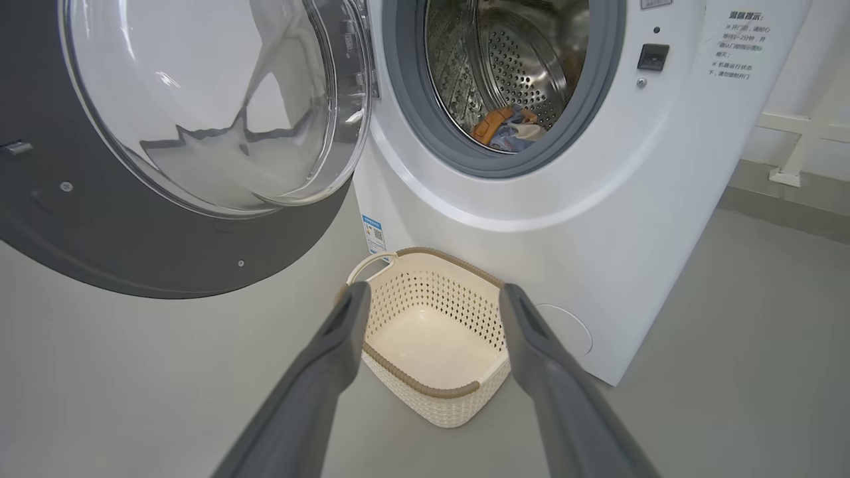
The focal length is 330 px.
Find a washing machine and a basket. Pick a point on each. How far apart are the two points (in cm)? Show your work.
Washing machine: at (532, 125), depth ≈ 56.7 cm
Basket: at (435, 352), depth ≈ 56.3 cm
Gap in the image plane ≈ 43.1 cm
Depth gap = 56.7 - 56.3 = 0.4 cm
Total distance = √(gap in the image plane² + depth gap²) = √(43.1² + 0.4²) = 43.1 cm
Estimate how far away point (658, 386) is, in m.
0.478
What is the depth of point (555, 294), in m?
0.451
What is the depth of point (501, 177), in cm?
44.8
